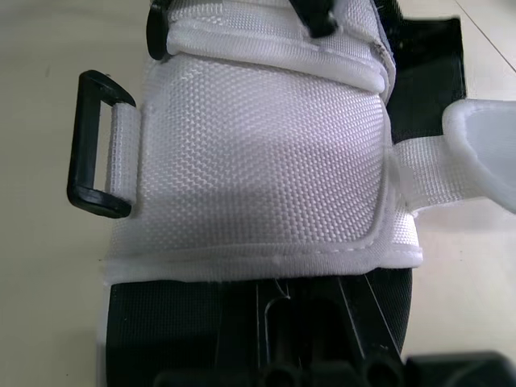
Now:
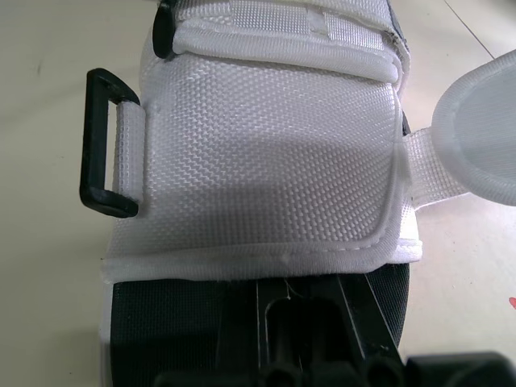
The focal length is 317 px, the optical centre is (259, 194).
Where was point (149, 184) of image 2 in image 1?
[143, 184]
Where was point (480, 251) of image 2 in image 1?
[485, 256]
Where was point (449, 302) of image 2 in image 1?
[451, 307]
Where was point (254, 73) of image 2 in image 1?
[247, 74]
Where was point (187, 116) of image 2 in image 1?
[180, 116]
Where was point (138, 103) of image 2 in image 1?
[133, 105]
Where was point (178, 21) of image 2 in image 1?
[171, 22]
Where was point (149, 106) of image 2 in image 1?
[145, 107]
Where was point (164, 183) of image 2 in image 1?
[157, 183]
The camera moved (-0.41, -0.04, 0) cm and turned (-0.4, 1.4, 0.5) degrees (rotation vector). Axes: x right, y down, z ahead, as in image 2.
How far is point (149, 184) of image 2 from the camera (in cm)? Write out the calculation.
In image 1: (143, 184)
Lens distortion: small
With the camera's turn undone = (143, 184) rotated by (0.4, -1.4, -0.5) degrees = (134, 183)
Shift in x = 134 - 149 = -15 px
Pixels from centre = 134 - 259 = -125 px
Depth = (focal length * move right - pixels from centre * move ahead) / shift = (317 * (-0.41) - (-125) * 0) / (-15) = (-129.97 - 0) / (-15) = -129.97 / (-15) = 8.7 cm
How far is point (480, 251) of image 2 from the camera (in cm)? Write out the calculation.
In image 1: (485, 256)
Lens distortion: small
With the camera's turn undone = (485, 256) rotated by (0.4, -1.4, -0.5) degrees = (474, 251)
Shift in x = 474 - 480 = -6 px, too small to triangulate
Depth by eye ≈ 19.9 cm
